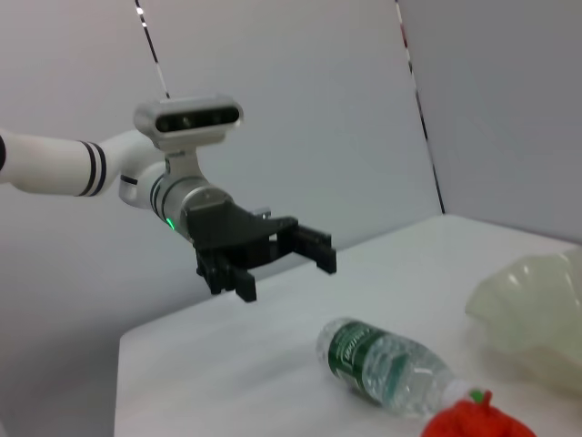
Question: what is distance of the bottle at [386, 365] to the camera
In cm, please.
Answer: 46.6 cm from the camera.

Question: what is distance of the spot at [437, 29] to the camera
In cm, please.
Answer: 84.5 cm from the camera.

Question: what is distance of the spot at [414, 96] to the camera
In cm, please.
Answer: 95.7 cm from the camera.

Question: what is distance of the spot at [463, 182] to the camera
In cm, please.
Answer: 92.0 cm from the camera.

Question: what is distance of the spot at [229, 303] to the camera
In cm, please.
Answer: 86.7 cm from the camera.

